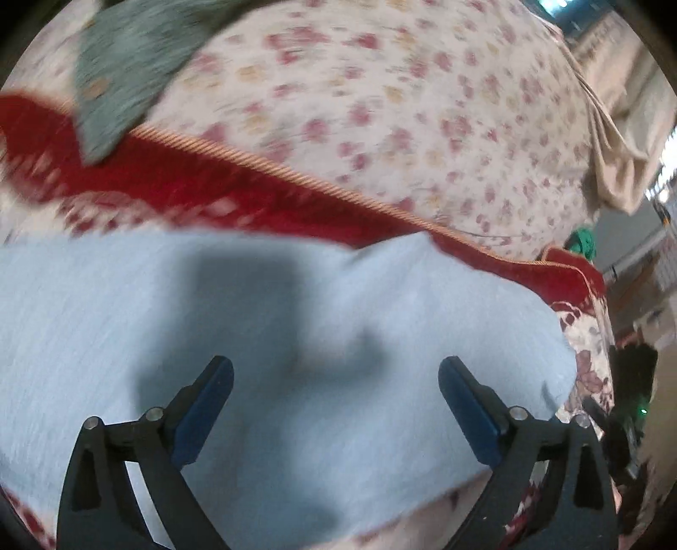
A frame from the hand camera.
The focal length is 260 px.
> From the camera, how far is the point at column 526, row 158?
379 mm.
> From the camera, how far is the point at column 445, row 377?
103 mm.
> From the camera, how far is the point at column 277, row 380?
156 mm.
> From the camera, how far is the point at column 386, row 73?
242 mm.
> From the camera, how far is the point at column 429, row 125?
291 mm.
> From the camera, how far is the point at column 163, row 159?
216 mm.
